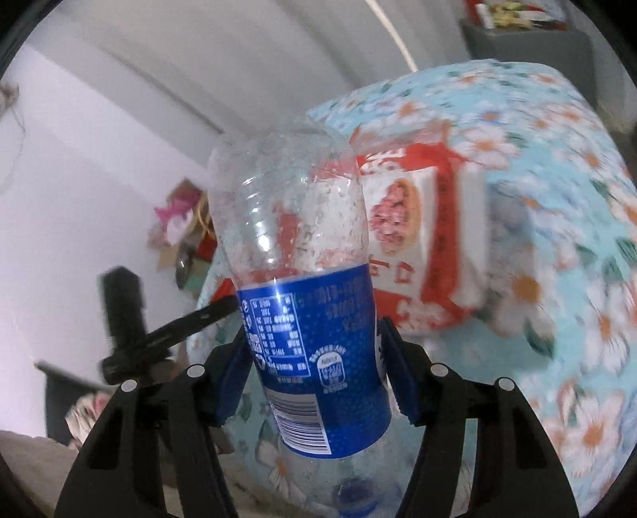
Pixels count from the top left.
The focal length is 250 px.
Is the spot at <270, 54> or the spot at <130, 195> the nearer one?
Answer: the spot at <270, 54>
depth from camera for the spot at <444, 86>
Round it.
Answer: approximately 8 in
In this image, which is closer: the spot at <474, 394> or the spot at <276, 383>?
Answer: the spot at <474, 394>
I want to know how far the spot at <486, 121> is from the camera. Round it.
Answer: approximately 6 in
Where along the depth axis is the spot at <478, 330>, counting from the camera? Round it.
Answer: approximately 5 in
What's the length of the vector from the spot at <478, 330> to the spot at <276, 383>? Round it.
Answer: approximately 5 in
